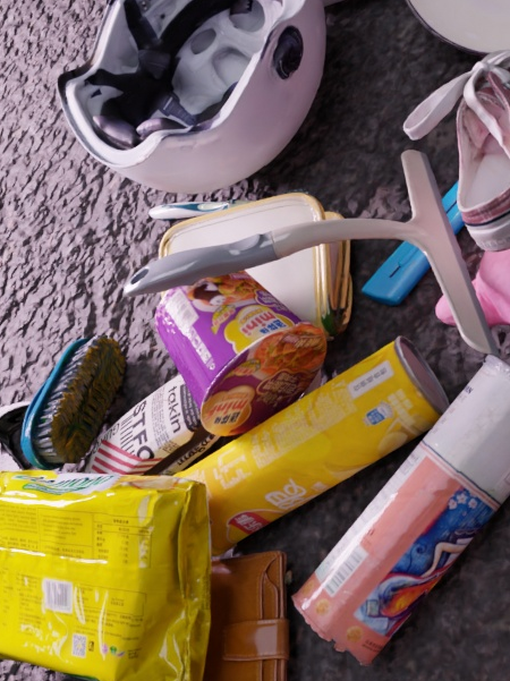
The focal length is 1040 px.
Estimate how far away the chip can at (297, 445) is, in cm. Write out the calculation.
Edges: (208, 511), (432, 373)
Physical size across the line of sight ≈ 19.5 cm
Size in the image = √((432 − 208)² + (511 − 373)²) = 263 px
Distance = focal length × physical size / size in the image = 1040 × 19.5 / 263 = 77.1 cm
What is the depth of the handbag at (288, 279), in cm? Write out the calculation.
Edges: (163, 234), (350, 321)
Physical size across the line of sight ≈ 17.2 cm
Size in the image = √((350 − 163)² + (321 − 234)²) = 206 px
Distance = focal length × physical size / size in the image = 1040 × 17.2 / 206 = 86.8 cm
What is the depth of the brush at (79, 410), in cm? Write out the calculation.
Edges: (113, 339), (34, 467)
Physical size across the line of sight ≈ 13.5 cm
Size in the image = √((113 − 34)² + (467 − 339)²) = 150 px
Distance = focal length × physical size / size in the image = 1040 × 13.5 / 150 = 93.6 cm
